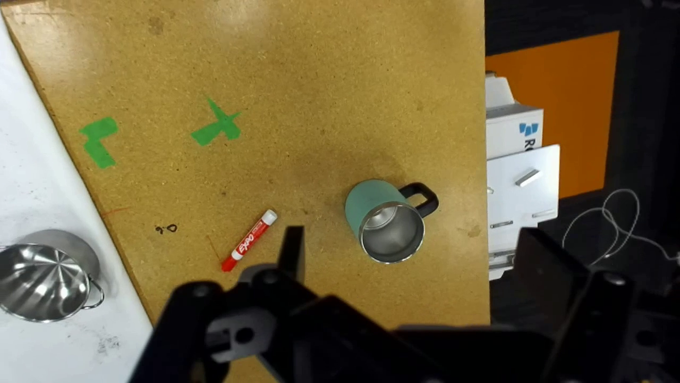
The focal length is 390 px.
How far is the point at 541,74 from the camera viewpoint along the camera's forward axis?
149.5cm

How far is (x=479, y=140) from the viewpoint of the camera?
24.55 inches

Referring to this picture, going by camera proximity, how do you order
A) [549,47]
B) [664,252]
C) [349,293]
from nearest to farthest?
[349,293] < [549,47] < [664,252]

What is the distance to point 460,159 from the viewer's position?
0.630 meters

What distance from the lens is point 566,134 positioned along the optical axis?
1.610m

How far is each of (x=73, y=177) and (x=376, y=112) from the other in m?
0.426

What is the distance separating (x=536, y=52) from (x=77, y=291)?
1577 mm

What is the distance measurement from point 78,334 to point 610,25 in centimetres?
187.7

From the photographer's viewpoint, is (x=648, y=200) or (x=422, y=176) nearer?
(x=422, y=176)

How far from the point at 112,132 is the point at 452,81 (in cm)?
48.0

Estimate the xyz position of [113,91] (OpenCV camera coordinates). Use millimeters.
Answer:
(-289, -129, 499)

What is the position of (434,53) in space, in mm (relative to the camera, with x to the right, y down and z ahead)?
(135, -199, 559)

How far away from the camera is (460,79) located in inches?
22.85

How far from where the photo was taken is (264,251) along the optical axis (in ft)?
2.059

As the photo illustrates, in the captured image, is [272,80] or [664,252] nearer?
[272,80]

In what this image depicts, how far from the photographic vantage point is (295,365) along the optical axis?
0.100 m

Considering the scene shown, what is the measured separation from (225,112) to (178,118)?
6.2 centimetres

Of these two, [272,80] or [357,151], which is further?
[357,151]

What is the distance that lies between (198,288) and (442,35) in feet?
1.775

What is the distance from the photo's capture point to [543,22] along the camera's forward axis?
1426mm

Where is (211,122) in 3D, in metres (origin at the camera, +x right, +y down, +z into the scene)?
(-0.176, -0.097, 0.537)

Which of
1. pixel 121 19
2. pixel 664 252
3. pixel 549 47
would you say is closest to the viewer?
pixel 121 19

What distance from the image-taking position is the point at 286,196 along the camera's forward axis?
1.968 ft
